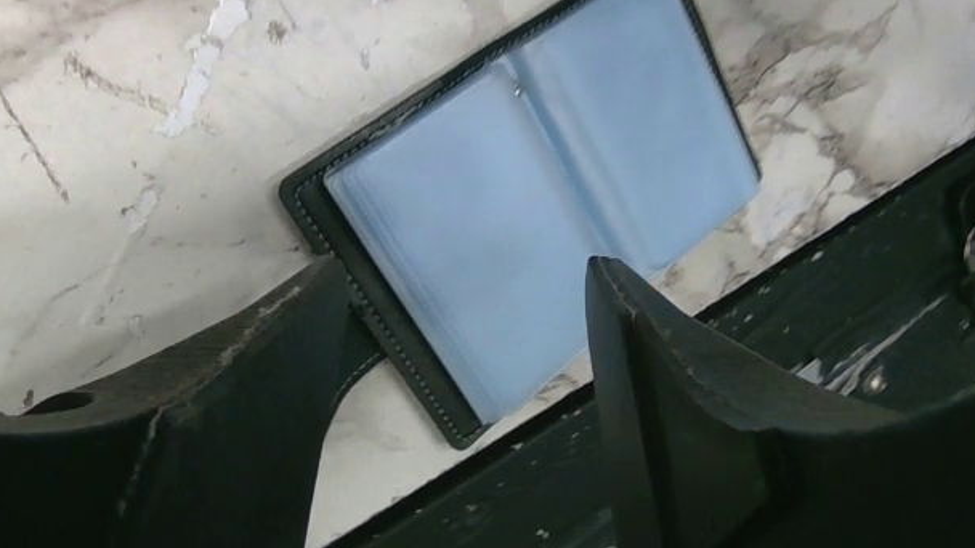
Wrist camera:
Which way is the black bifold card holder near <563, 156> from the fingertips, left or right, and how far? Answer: right by 2.7 centimetres
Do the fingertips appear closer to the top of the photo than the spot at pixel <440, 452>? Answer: yes
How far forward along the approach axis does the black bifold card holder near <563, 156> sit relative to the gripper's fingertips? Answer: 6.9 centimetres
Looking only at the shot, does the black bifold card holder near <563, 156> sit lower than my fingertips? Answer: no
